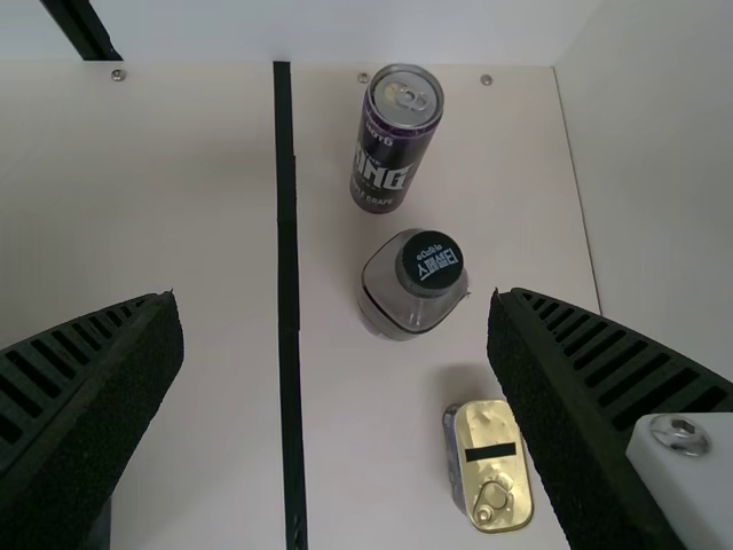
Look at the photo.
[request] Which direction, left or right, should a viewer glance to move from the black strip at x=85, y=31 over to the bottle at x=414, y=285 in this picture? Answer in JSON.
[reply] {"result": "right"}
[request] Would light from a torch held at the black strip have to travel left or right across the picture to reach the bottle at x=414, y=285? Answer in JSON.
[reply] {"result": "right"}
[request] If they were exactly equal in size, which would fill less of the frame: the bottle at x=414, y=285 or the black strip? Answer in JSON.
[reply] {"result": "the black strip"}
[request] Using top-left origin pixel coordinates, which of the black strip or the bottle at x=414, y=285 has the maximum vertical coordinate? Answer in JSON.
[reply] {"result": "the bottle"}
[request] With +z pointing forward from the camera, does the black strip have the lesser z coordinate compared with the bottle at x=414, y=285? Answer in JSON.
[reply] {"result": "no"}
